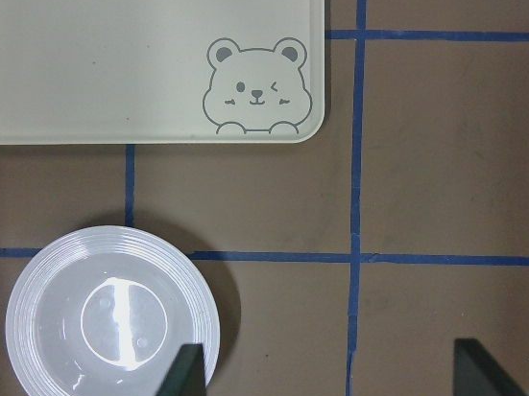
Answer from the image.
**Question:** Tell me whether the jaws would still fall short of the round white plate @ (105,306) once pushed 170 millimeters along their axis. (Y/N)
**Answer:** Y

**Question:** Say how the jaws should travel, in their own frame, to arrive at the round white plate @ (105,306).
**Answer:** Go 0.216 meters to the left, 0.099 meters down and 0.310 meters forward.

